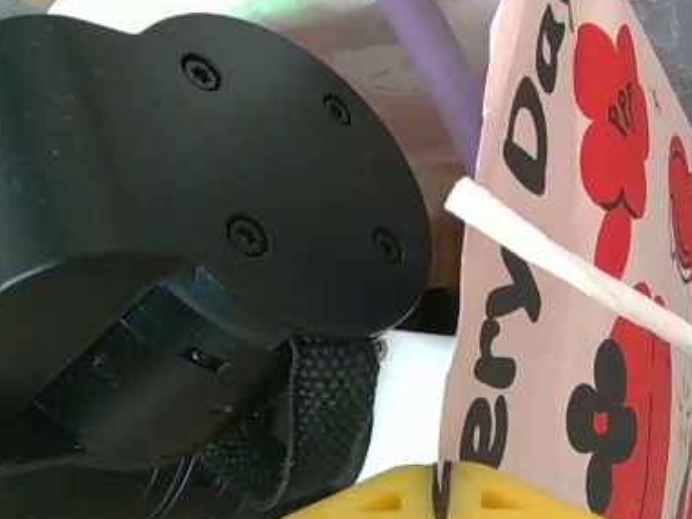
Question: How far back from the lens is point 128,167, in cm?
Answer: Approximately 8.8 cm.

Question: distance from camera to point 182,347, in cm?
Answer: I'd estimate 10.0 cm.

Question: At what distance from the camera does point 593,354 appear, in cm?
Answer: Looks like 13.1 cm.

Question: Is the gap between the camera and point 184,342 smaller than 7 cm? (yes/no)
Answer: no

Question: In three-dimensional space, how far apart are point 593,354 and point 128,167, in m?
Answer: The distance is about 0.089 m.

